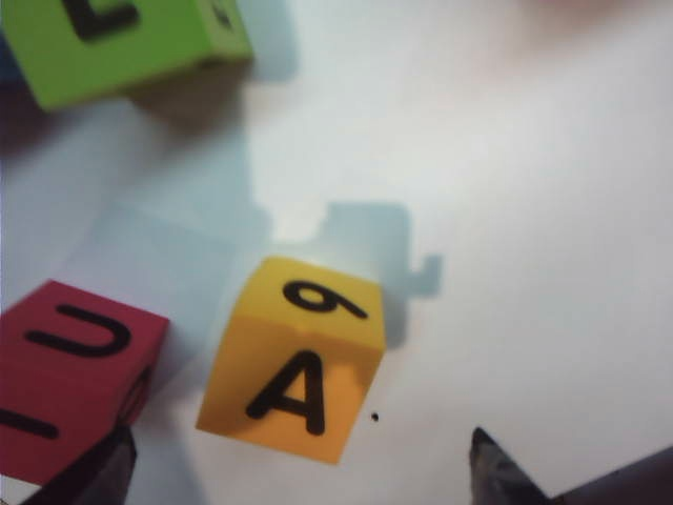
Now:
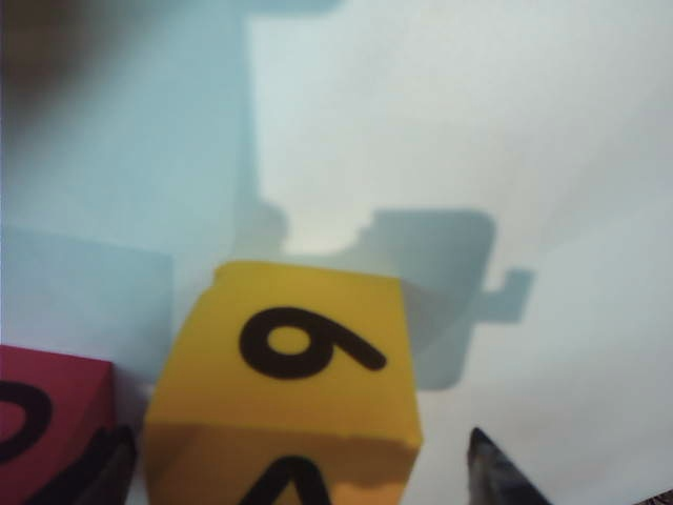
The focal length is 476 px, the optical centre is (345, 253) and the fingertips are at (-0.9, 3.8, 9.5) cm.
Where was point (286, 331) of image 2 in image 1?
[309, 291]
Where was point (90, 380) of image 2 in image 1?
[154, 327]
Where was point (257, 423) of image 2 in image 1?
[293, 326]
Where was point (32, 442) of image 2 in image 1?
[118, 351]
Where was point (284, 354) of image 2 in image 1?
[308, 301]
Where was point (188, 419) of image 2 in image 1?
[257, 315]
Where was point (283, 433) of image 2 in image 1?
[306, 334]
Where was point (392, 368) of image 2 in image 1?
[371, 320]
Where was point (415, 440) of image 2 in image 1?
[381, 346]
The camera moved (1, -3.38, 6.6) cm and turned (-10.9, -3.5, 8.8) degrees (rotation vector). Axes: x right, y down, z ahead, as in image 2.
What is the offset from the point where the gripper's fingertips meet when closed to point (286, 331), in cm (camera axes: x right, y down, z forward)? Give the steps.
Match in image 1: (309, 291)
Lens distortion: small
Corrected for the turn = (309, 291) rotated by (10.9, 3.5, -8.8) degrees = (337, 203)
Parallax in y = 203 - 331 = -128 px
Pixels from centre = 203 - 253 = -50 px
Depth = (focal length × move down - pixels from centre × move ahead) / parallax = (476 × (-3.38) - (-50) × 6.6) / (-128) = (-1608.88 - (-330)) / (-128) = -1278.88 / (-128) = 10.0 cm
Right of the camera = (x - centre x) × depth / focal length = (286 - 345) × 10.0 / 476 = -1.2 cm
Down from the camera = (y - centre y) × depth / focal length = (331 - 253) × 10.0 / 476 = 1.6 cm
Offset = (right, down, depth) - fingertips = (-1.2, 1.6, 10.0) - (-0.9, 3.8, 9.5) = (-0.3, -2.2, 0.5) cm
Would the fingertips close on that exact spot? maybe
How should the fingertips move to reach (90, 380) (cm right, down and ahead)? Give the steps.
Match in image 1: (154, 327)
Lens distortion: small
Corrected for the turn = (154, 327) rotated by (10.9, 3.5, -8.8) degrees = (196, 261)
Parallax in y = 261 - 380 = -119 px
Pixels from centre = 261 - 253 = 8 px
Depth = (focal length × move down - pixels from centre × move ahead) / parallax = (476 × (-3.38) - 8 × 6.6) / (-119) = (-1608.88 - 52.8) / (-119) = -1661.68 / (-119) = 14.0 cm
Right of the camera = (x - centre x) × depth / focal length = (90 - 345) × 14.0 / 476 = -7.5 cm
Down from the camera = (y - centre y) × depth / focal length = (380 - 253) × 14.0 / 476 = 3.7 cm
Offset = (right, down, depth) - fingertips = (-7.5, 3.7, 14.0) - (-0.9, 3.8, 9.5) = (-6.6, -0.1, 4.5) cm
Would the fingertips close on that exact spot? no
